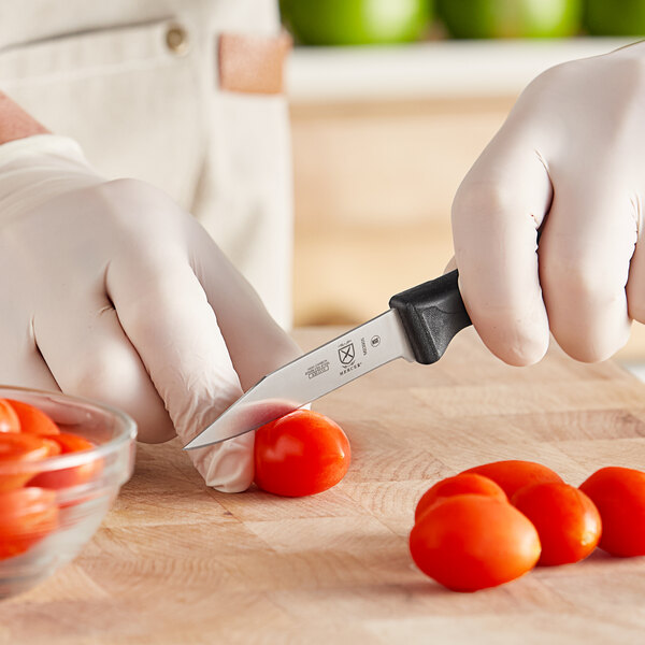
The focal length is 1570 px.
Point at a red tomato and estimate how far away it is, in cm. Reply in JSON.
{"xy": [474, 543], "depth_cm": 42.4}
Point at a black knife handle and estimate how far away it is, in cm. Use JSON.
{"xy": [431, 315], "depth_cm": 50.9}
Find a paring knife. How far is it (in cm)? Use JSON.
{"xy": [349, 357], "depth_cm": 50.2}
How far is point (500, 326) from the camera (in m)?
0.51
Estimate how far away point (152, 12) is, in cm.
75.7
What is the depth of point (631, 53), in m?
0.55
